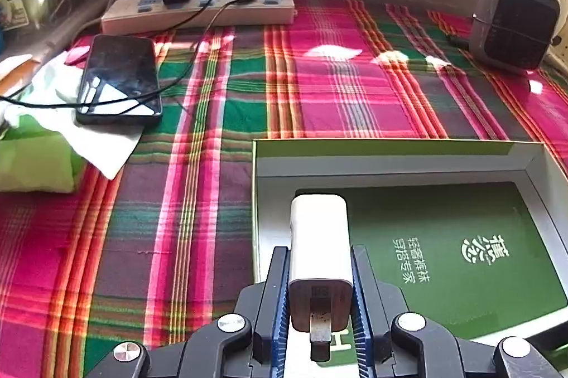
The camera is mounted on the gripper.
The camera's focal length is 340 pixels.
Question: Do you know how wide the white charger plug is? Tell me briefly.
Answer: In reality, the white charger plug is 0.7 inches wide.

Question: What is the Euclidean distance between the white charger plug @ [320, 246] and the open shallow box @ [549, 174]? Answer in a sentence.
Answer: distance from the white charger plug to the open shallow box is roughly 9.5 inches

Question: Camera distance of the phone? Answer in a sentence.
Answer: Relative to the camera, the phone sits at a depth of 10.6 inches.

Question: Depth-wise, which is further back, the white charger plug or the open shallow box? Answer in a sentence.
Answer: Checking the white charger plug against the open shallow box, the farther from the camera turns out to be the open shallow box.

